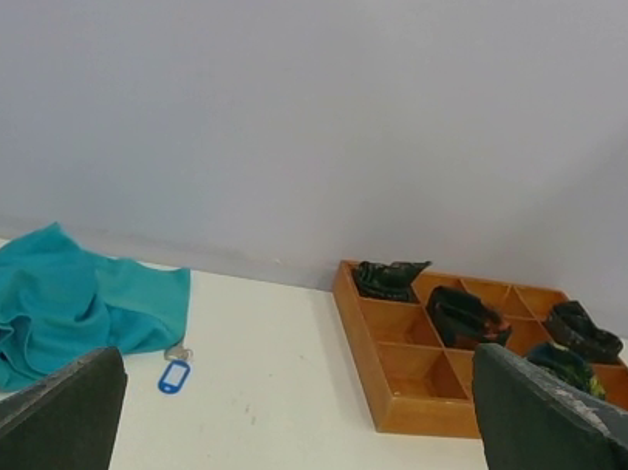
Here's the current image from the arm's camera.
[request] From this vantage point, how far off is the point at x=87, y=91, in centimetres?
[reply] Around 67.6 centimetres.
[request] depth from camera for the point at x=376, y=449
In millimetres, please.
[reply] It's about 573 millimetres away.
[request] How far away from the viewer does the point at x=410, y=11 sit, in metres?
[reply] Roughly 0.674 metres.
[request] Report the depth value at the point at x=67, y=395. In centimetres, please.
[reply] 11.0 centimetres from the camera.
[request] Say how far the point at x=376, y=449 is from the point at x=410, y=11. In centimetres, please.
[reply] approx 46.3 centimetres
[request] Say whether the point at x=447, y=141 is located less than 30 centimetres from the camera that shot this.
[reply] no
